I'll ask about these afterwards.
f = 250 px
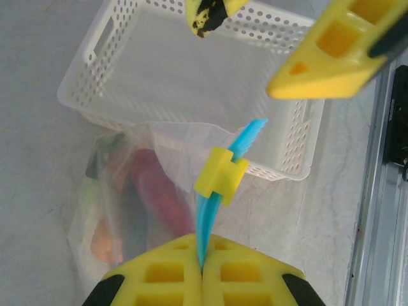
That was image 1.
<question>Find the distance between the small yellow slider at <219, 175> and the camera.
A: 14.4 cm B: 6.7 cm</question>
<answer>B: 6.7 cm</answer>
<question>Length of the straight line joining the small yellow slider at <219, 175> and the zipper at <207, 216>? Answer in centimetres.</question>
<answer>1.2 cm</answer>
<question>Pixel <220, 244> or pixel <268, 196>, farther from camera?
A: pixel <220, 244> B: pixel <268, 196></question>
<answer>B: pixel <268, 196></answer>
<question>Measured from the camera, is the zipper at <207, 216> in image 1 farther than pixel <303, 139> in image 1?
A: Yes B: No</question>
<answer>B: No</answer>
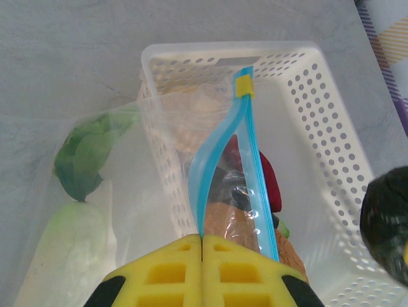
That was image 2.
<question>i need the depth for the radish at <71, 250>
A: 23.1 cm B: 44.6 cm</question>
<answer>A: 23.1 cm</answer>
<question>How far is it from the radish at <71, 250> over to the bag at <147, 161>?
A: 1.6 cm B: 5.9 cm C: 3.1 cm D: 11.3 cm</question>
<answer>D: 11.3 cm</answer>
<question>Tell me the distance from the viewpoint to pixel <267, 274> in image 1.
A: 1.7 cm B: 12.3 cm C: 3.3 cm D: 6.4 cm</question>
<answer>D: 6.4 cm</answer>
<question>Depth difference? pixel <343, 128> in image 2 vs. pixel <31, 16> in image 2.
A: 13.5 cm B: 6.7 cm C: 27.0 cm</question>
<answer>B: 6.7 cm</answer>
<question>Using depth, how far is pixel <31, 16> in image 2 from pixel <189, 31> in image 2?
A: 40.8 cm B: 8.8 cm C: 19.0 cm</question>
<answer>C: 19.0 cm</answer>
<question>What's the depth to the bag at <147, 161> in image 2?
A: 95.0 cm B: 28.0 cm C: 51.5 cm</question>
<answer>B: 28.0 cm</answer>
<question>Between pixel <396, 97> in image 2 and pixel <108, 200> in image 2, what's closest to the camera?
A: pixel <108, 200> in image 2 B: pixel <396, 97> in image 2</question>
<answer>A: pixel <108, 200> in image 2</answer>
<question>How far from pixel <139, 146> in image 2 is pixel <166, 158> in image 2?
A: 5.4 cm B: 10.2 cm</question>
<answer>A: 5.4 cm</answer>
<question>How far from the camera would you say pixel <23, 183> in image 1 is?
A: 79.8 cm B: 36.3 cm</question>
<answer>B: 36.3 cm</answer>
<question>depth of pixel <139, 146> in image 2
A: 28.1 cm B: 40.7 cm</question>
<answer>A: 28.1 cm</answer>
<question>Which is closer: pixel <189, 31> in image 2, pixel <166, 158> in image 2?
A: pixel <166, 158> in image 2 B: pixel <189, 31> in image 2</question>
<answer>A: pixel <166, 158> in image 2</answer>
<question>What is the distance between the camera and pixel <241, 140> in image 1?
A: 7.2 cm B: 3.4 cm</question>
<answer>A: 7.2 cm</answer>
